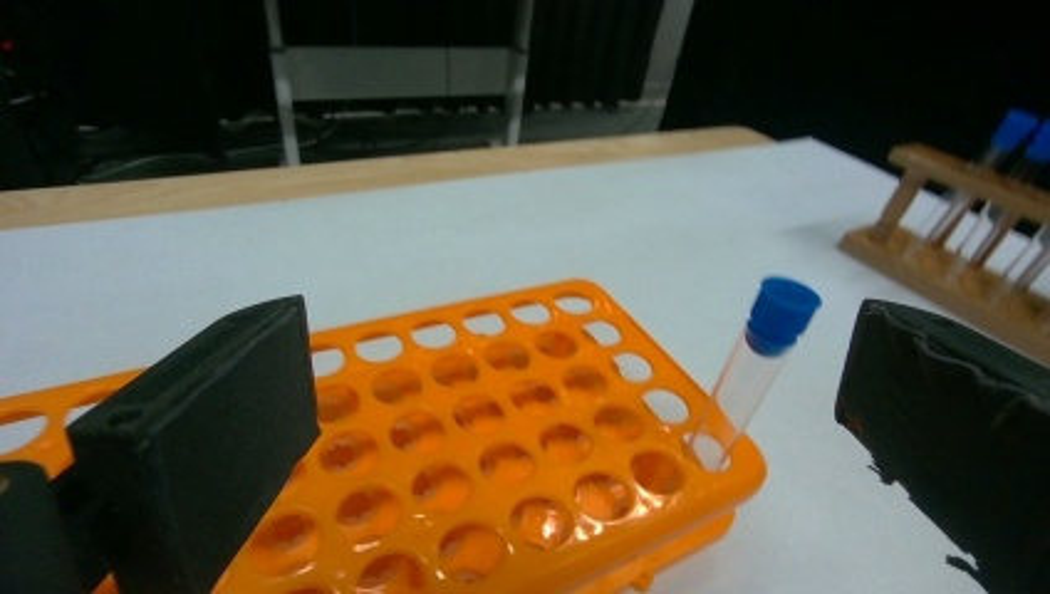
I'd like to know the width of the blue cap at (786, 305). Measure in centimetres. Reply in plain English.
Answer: To grasp the blue cap at (786, 305), the gripper must open about 1.4 cm.
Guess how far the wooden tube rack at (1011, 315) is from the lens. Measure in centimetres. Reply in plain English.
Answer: The distance from the camera to the wooden tube rack at (1011, 315) is 35.6 cm.
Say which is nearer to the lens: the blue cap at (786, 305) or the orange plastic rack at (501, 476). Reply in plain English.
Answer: Of the blue cap at (786, 305) and the orange plastic rack at (501, 476), the lower depth value goes to the blue cap.
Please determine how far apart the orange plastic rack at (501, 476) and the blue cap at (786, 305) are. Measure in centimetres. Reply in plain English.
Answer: The real-world distance between the orange plastic rack at (501, 476) and the blue cap at (786, 305) is approximately 10.1 cm.
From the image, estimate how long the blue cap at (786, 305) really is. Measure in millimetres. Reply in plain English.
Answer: Along its longest axis, the blue cap at (786, 305) measures 22 mm.
